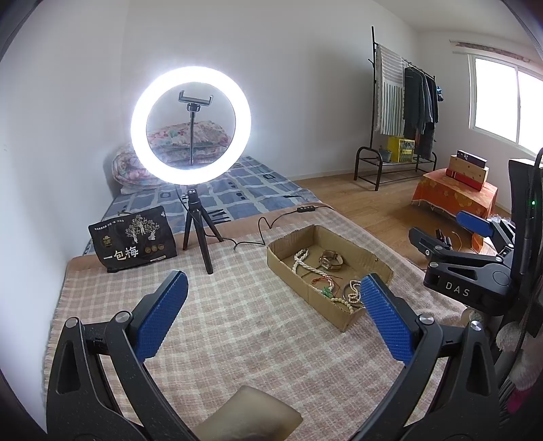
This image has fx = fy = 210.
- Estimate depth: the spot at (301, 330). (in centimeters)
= 34.3
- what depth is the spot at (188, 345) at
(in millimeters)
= 305
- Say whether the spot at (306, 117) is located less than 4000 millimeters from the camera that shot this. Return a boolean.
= True
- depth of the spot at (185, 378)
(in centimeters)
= 24.4
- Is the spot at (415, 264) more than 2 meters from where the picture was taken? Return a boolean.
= False
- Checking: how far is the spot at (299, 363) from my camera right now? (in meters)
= 0.283
